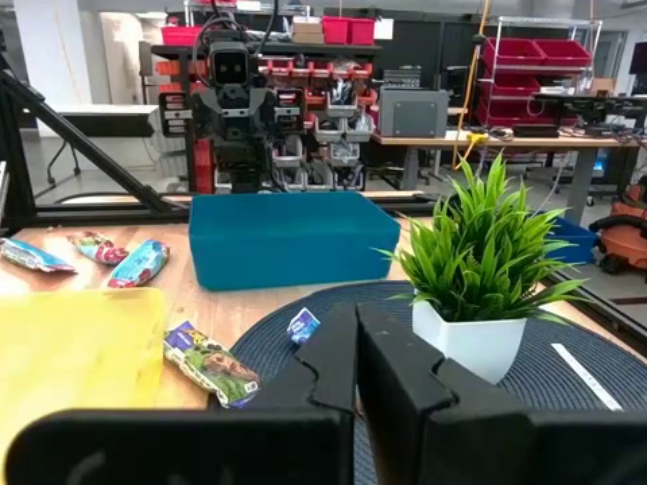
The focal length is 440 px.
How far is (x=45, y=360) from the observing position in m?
0.374

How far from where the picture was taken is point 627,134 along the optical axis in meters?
2.791

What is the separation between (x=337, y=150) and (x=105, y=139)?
2.982 m

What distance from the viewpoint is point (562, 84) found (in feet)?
11.521

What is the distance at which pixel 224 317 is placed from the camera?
45.3 cm

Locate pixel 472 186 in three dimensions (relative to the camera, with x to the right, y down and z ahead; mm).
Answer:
(108, -41, 321)

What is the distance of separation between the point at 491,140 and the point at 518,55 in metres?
1.636

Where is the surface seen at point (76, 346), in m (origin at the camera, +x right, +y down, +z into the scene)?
(-0.220, 0.093, 0.380)

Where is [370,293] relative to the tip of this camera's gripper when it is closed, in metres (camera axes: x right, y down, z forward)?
(0.046, 0.039, 0.398)

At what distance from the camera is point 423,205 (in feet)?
2.662

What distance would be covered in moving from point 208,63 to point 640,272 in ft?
9.334

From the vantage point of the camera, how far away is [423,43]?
3.476 metres

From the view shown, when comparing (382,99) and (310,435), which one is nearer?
(310,435)

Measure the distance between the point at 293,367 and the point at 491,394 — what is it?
3.0 centimetres

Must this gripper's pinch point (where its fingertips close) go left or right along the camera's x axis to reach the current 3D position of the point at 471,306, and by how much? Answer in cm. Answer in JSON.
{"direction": "right", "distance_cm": 9.9}

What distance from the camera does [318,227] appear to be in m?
0.677

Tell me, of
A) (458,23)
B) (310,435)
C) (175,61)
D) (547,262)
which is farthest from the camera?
(458,23)

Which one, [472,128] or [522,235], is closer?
[522,235]

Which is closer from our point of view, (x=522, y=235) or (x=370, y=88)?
(x=522, y=235)

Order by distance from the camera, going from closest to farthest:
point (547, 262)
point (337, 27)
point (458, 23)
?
point (547, 262), point (337, 27), point (458, 23)

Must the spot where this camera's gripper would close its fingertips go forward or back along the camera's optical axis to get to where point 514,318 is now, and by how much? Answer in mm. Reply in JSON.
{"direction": "forward", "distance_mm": 216}

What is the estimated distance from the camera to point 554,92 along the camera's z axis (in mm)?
3417

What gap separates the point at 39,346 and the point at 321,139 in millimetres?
1978

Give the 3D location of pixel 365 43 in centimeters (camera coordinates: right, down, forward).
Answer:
(20.5, -96.8, 213.2)

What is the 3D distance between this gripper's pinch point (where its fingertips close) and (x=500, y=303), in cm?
23.7

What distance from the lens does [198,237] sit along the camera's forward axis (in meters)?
0.475

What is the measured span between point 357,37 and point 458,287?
2.076m
